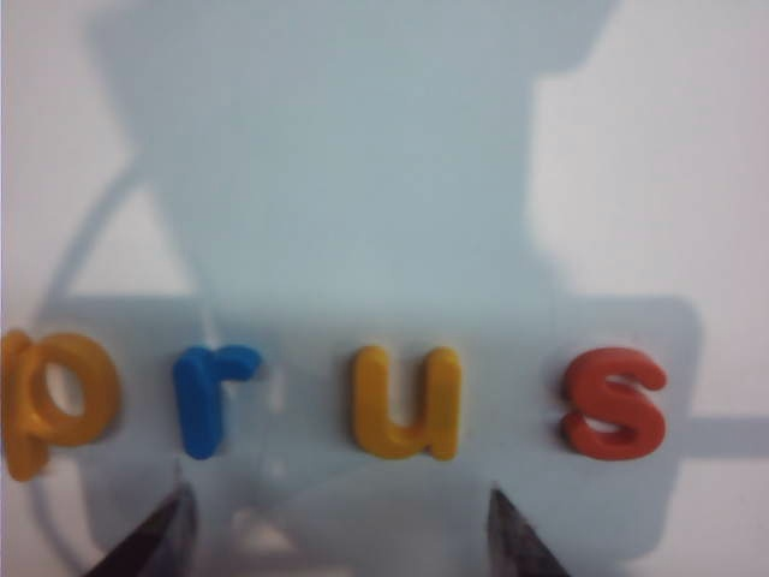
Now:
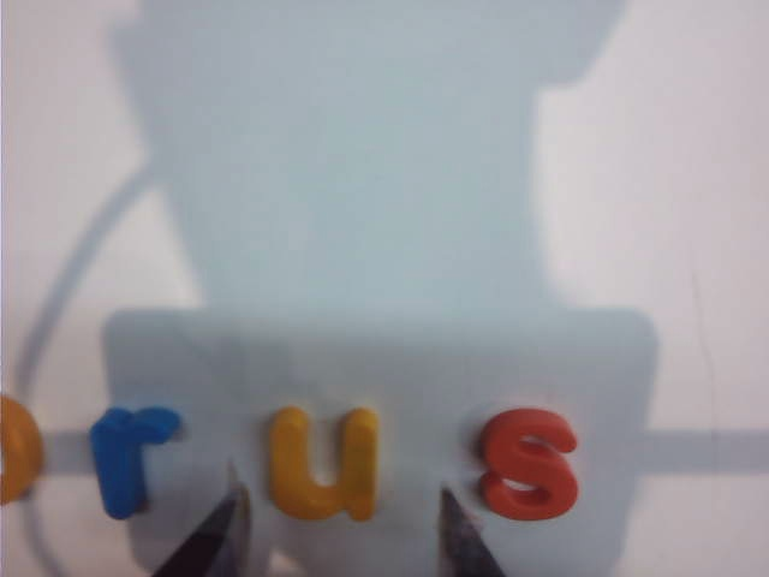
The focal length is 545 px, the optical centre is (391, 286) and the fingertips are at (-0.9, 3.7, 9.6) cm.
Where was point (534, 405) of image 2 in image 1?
[620, 345]
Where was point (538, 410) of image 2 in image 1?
[625, 349]
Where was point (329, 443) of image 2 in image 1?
[411, 382]
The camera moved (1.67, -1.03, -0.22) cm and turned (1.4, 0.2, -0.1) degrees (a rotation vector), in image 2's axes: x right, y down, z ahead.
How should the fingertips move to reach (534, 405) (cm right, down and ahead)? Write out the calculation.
Same point in image 1: (620, 345)
Lens distortion: small
With the camera's turn undone = (620, 345) rotated by (-1.4, -0.2, 0.1) degrees = (618, 359)
Disparity in x = 618 − 534 = 84 px
Pixels from centre = 618 − 391 = 227 px
Depth = (focal length × move right − pixels from centre × move ahead) / disparity = (545 × 1.67 − 227 × (-0.22)) / 84 = (910.15 − (-49.94)) / 84 = 960.09 / 84 = 11.4 cm
Right of the camera = (x − centre x) × depth / focal length = (534 − 391) × 11.4 / 545 = 3.0 cm
Down from the camera = (y − centre y) × depth / focal length = (405 − 286) × 11.4 / 545 = 2.5 cm
From the fingertips = (right, down, depth) − fingertips = (3.0, 2.5, 11.4) − (-0.9, 3.7, 9.6) = (3.9, -1.2, 1.8) cm
Between the fingers? no
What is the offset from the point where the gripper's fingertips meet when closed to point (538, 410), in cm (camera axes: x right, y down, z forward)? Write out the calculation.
Same point in image 1: (625, 349)
Lens distortion: small
With the camera's turn undone = (625, 349) rotated by (-1.4, -0.2, 0.1) degrees = (623, 363)
Disparity in x = 623 − 538 = 85 px
Pixels from centre = 623 − 391 = 232 px
Depth = (focal length × move right − pixels from centre × move ahead) / disparity = (545 × 1.67 − 232 × (-0.22)) / 85 = (910.15 − (-51.04)) / 85 = 961.19 / 85 = 11.3 cm
Right of the camera = (x − centre x) × depth / focal length = (538 − 391) × 11.3 / 545 = 3.0 cm
Down from the camera = (y − centre y) × depth / focal length = (410 − 286) × 11.3 / 545 = 2.6 cm
From the fingertips = (right, down, depth) − fingertips = (3.0, 2.6, 11.3) − (-0.9, 3.7, 9.6) = (3.9, -1.1, 1.7) cm
Between the fingers? no
